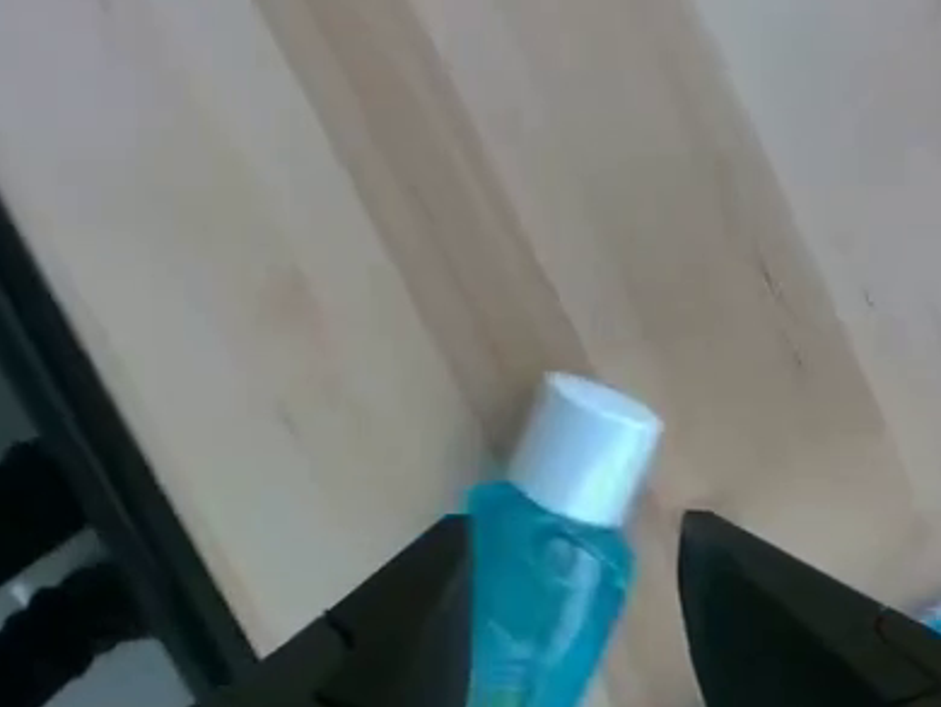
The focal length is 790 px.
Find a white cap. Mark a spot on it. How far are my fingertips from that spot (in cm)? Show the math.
Where the fingertips would meet: pixel (593, 556), depth ≈ 10.9 cm
White cap: pixel (582, 454), depth ≈ 13.2 cm
Ahead = object depth − fingertip depth = 13.2 − 10.9 = 2.3 cm
Right of the fingertips ≈ 0.0 cm
Down from the fingertips ≈ -1.3 cm
Total distance = √(ahead² + right² + down²) = √(2.3² + 0.0² + (-1.3)²) = 2.6 cm
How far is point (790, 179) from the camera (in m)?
0.137
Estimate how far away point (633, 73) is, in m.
0.138
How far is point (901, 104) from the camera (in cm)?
13.1
